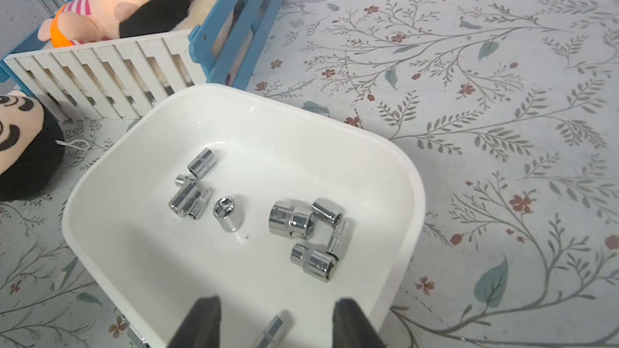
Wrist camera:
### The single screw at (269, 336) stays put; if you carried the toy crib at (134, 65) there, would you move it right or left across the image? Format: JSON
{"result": "right"}

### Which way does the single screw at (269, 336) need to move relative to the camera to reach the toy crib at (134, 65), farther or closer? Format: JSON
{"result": "farther"}

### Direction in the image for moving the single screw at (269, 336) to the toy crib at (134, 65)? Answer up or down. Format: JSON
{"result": "up"}

